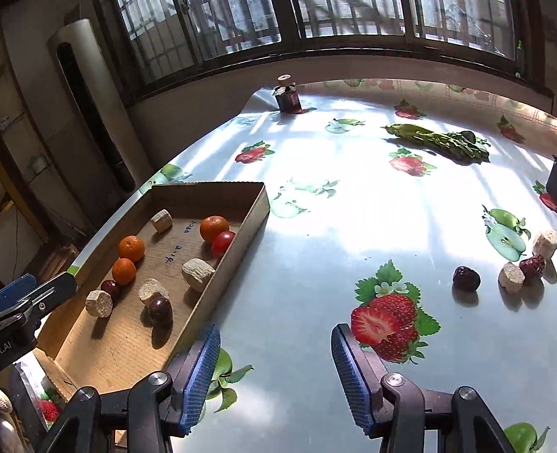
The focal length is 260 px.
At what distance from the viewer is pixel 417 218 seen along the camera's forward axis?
0.259 m

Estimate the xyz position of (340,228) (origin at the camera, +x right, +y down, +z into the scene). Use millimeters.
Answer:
(66, 1, 270)

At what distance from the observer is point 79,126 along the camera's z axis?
1386 mm

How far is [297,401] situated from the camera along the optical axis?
0.493ft

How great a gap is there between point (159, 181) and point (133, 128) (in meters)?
1.684

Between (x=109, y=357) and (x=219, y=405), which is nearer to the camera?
(x=219, y=405)

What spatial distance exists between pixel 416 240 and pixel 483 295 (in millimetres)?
90

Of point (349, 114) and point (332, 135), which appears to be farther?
point (349, 114)

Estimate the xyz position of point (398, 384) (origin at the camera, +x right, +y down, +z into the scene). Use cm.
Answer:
(4.0, 4.9, 6.5)

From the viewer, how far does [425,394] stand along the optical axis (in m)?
0.061

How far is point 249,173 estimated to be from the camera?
1.331 ft

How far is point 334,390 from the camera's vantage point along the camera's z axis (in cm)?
15.1

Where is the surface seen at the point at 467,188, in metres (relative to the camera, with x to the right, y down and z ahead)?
(0.255, -0.060, 0.282)

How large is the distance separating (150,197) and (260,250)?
222 millimetres

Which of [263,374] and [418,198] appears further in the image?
[418,198]

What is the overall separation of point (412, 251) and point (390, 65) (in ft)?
3.709

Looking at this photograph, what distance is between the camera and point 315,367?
6.63 inches

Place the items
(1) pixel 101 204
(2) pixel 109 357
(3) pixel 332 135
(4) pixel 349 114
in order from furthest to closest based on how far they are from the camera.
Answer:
(1) pixel 101 204 → (4) pixel 349 114 → (3) pixel 332 135 → (2) pixel 109 357

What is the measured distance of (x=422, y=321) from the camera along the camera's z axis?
17.5 centimetres

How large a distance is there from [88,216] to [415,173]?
2.159 m

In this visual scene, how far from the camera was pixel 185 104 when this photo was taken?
152.0cm

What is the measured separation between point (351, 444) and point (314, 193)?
0.914ft

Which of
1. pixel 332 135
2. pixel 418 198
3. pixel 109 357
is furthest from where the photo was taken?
pixel 332 135
